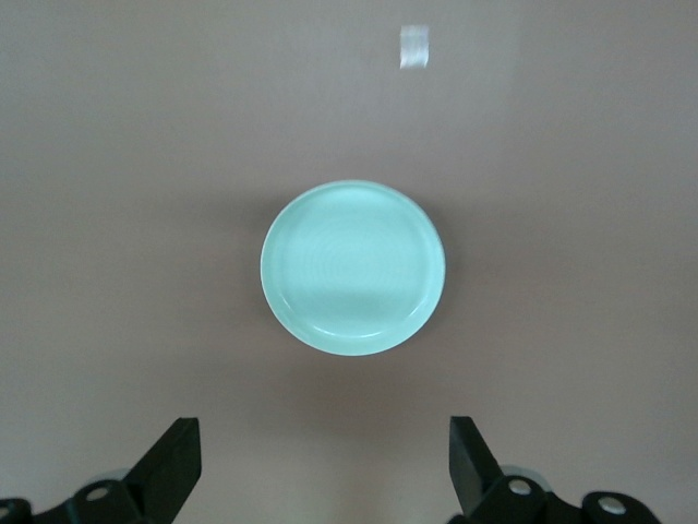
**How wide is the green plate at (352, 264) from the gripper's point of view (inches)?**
7.3 inches.

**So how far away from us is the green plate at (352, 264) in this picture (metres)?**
0.439 metres.

